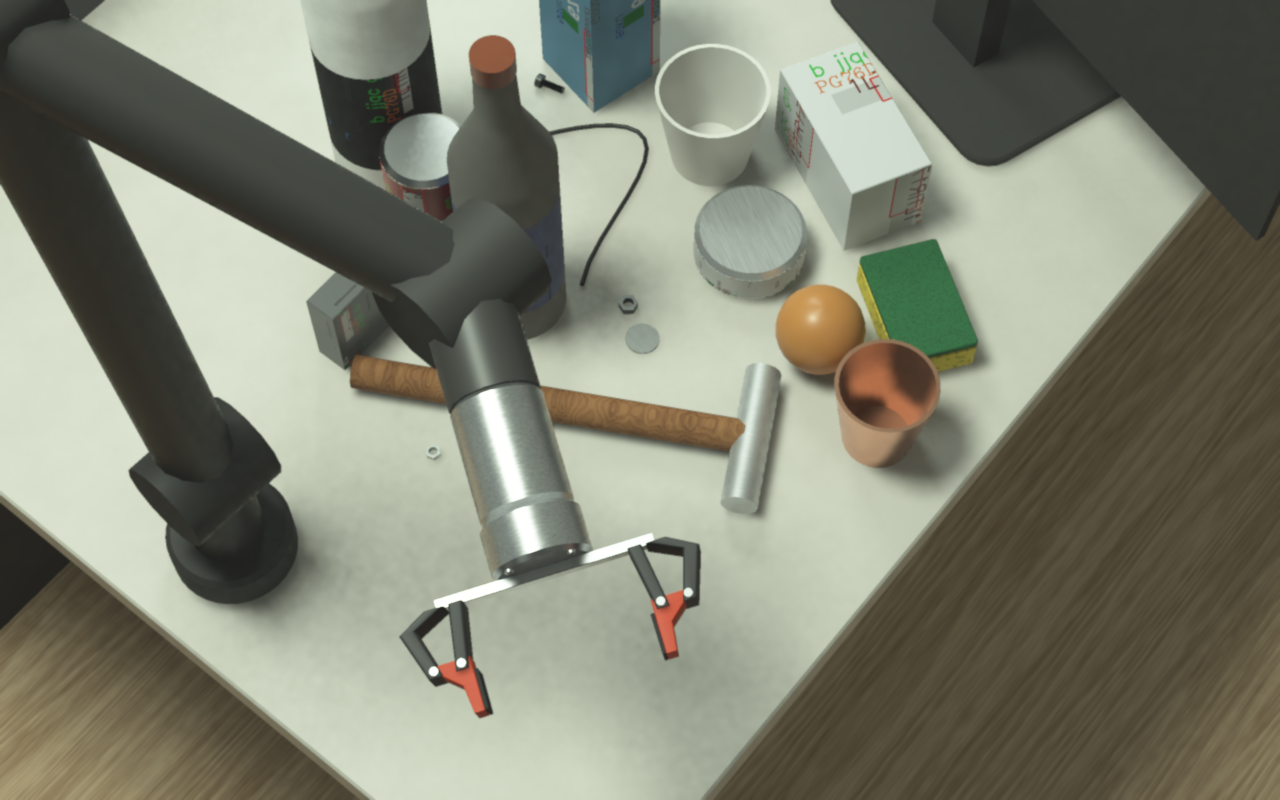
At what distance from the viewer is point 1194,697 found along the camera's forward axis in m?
2.22

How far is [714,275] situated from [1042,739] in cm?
79.3

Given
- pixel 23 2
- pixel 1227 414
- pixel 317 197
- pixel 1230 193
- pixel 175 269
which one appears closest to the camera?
pixel 23 2

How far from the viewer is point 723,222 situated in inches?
64.54

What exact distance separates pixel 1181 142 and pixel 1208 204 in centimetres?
95.8

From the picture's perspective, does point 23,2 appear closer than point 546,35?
Yes

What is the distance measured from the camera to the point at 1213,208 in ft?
8.19

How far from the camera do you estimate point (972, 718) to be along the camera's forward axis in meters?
2.21

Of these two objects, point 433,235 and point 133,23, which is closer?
point 433,235

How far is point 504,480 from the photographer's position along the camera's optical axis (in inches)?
45.16

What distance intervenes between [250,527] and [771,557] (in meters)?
0.36

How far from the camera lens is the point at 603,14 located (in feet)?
5.35

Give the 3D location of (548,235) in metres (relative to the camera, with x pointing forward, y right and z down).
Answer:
(1.528, -0.064, -0.115)

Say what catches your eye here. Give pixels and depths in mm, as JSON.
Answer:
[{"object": "cup", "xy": [884, 399], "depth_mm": 1594}]

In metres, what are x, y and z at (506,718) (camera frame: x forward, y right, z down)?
(1.491, -0.091, 0.218)

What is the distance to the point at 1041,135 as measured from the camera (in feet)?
5.60

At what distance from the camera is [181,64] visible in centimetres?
175.2

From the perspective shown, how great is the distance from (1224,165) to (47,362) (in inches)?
34.21
